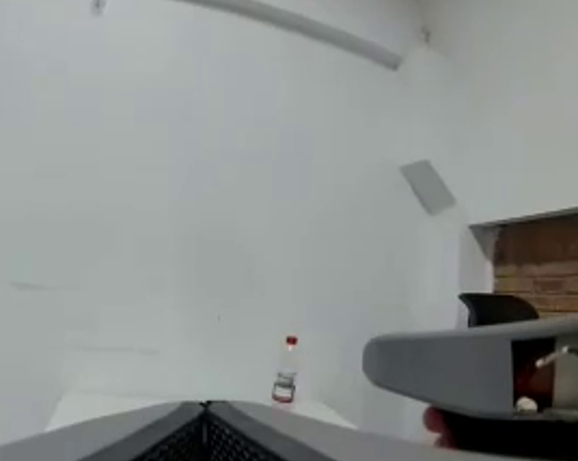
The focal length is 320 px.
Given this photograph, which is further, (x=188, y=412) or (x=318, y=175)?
(x=318, y=175)

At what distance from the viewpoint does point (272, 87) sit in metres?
1.16

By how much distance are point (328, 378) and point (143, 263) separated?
74.7 cm

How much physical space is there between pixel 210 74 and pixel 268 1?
1.382 ft

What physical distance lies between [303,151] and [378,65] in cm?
64.2

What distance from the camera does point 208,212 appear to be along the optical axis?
3.264ft

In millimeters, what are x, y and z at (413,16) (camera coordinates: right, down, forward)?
(679, -1076, 1520)

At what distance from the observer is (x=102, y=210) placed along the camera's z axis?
2.793ft

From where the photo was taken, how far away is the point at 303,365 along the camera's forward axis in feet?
3.53

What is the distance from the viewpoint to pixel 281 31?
1.22 metres

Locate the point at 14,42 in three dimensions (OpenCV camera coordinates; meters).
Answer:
(-0.895, -0.672, 0.761)

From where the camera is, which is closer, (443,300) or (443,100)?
(443,300)

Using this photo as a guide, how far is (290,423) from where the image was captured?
9.2 centimetres

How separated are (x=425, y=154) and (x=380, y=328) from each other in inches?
28.06

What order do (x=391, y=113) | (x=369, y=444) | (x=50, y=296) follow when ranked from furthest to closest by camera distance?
1. (x=391, y=113)
2. (x=50, y=296)
3. (x=369, y=444)

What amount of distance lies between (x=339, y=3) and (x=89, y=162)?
124.9 cm

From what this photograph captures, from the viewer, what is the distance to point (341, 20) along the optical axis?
1290 mm

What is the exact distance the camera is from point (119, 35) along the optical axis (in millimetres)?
929

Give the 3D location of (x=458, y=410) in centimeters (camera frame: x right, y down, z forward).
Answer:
(7.2, 7.1, 12.2)

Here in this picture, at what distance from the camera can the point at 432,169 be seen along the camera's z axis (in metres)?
1.26

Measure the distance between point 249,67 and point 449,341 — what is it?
3.959 ft

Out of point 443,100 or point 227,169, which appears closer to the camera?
point 227,169

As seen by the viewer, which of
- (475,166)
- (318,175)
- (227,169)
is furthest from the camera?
(475,166)
